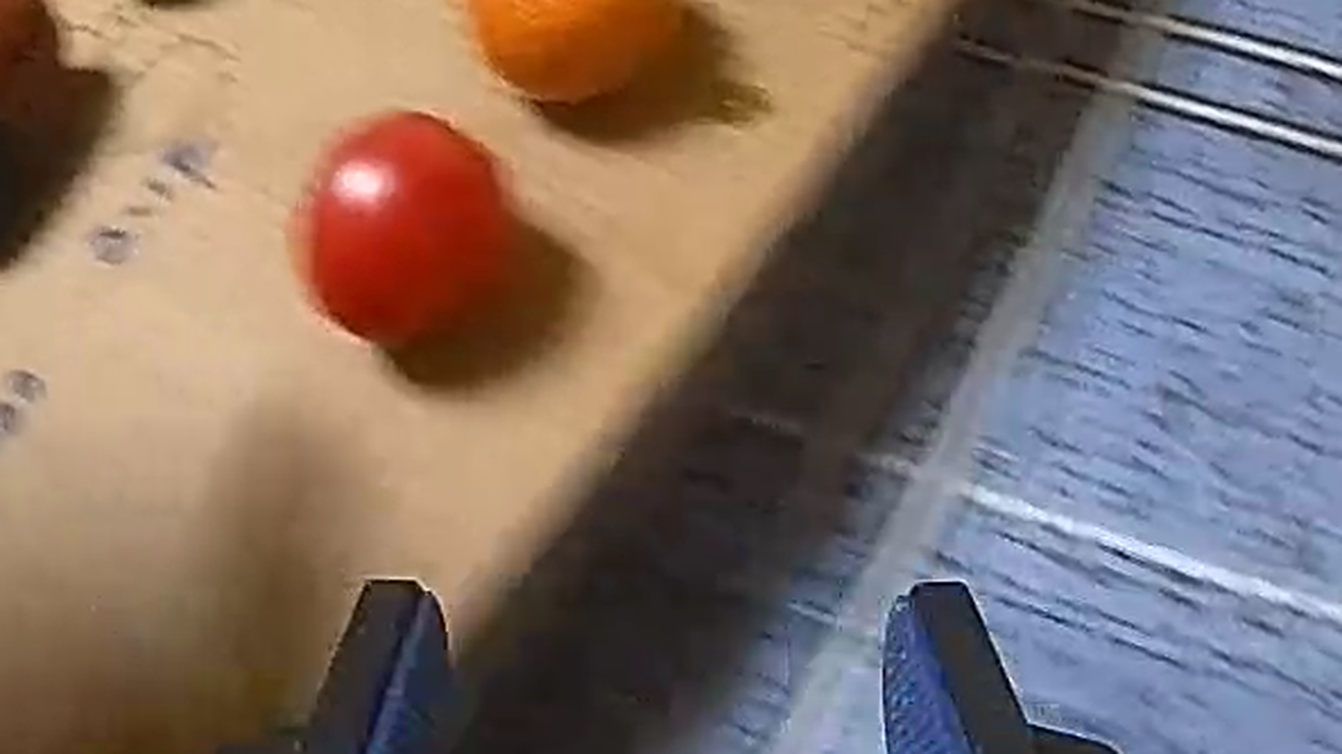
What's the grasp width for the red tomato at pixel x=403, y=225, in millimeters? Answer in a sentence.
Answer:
Measured across, the red tomato at pixel x=403, y=225 comes to 29 mm.
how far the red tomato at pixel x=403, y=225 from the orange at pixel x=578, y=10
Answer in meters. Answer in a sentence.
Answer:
Measured point to point, the red tomato at pixel x=403, y=225 and the orange at pixel x=578, y=10 are 0.042 m apart.
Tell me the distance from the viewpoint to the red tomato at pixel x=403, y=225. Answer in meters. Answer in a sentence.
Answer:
The camera is separated from the red tomato at pixel x=403, y=225 by 0.179 m.
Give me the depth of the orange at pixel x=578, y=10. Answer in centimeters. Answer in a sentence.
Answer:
Measured from the camera, the orange at pixel x=578, y=10 is 19.7 cm away.
